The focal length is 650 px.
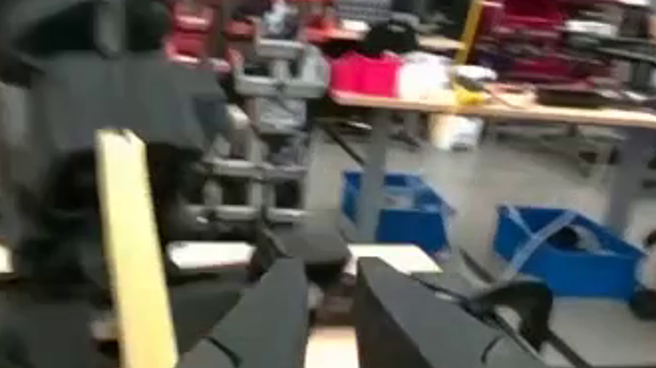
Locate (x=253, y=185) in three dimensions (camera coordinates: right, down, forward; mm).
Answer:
(-265, 6, 2222)

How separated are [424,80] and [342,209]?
99.7 centimetres

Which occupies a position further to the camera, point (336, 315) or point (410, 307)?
point (336, 315)

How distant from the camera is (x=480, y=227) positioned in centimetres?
317.8

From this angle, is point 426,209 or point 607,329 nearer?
point 607,329

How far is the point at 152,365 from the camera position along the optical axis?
0.14 metres

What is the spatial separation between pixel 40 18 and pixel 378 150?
7.916 ft

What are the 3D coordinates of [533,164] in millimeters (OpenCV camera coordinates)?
(1336, -134, 4373)

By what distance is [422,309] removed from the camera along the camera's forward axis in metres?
0.09

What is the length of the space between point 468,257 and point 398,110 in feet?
2.81

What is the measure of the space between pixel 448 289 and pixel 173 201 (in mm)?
492

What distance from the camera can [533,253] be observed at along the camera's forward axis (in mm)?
2724

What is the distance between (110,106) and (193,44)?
1.92 metres

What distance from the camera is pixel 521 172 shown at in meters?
4.18

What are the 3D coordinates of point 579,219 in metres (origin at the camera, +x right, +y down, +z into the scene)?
(1.075, 0.152, 2.895)

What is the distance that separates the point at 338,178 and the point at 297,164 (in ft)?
4.19

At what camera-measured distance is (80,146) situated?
178 millimetres

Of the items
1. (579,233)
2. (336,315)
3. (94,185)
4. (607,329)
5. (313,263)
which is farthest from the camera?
(579,233)

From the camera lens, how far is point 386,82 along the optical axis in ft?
7.35

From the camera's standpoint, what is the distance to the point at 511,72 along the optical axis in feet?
9.33

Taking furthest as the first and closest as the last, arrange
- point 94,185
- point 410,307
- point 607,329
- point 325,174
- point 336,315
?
point 325,174 → point 607,329 → point 336,315 → point 94,185 → point 410,307

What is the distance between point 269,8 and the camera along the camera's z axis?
2008 millimetres

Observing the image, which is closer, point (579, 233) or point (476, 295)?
point (476, 295)
